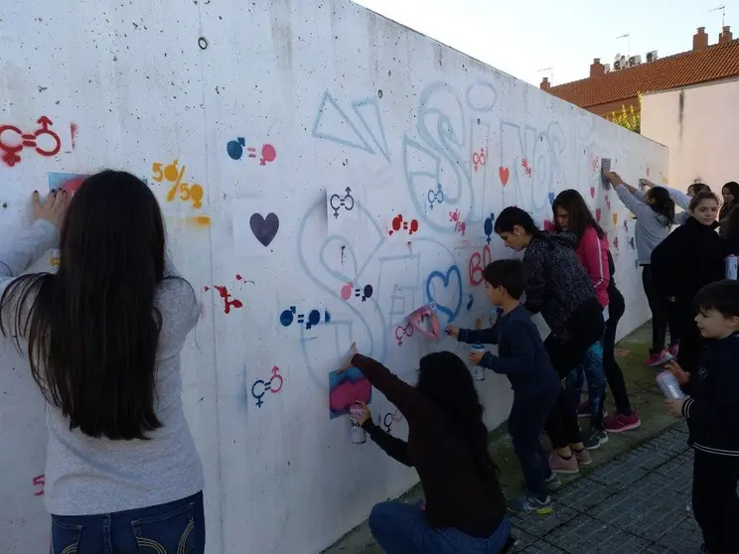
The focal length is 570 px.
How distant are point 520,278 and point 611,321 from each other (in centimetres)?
159

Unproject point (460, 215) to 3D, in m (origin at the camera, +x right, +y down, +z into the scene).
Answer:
(0.60, -0.40, 3.74)

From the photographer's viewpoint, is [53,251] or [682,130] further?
[682,130]

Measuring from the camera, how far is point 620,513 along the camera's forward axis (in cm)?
327

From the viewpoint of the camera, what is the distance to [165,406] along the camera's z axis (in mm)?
1537

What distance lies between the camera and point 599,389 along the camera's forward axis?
13.8 feet

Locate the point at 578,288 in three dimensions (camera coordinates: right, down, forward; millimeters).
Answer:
(1327, 72, 3625)

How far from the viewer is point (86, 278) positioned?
1347mm

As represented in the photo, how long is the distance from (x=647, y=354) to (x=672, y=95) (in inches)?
352

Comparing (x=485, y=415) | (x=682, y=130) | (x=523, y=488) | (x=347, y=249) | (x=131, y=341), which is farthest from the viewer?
(x=682, y=130)

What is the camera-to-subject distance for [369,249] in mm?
2982

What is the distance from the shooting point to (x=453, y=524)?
2283 mm

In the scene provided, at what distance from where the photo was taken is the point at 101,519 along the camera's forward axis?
1450mm

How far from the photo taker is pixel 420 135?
3.31 metres

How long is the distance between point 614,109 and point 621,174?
2713 centimetres

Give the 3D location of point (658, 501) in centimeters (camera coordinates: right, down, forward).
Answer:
(172, 134, 340)

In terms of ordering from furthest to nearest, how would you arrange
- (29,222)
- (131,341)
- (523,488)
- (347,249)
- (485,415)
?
(485,415) → (523,488) → (347,249) → (29,222) → (131,341)

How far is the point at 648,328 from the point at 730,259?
4141 mm

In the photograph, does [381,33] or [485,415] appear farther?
[485,415]

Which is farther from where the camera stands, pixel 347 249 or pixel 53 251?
pixel 347 249

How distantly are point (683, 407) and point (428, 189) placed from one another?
1756 millimetres

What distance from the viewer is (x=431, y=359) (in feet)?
7.79

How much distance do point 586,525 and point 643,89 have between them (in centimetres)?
3018
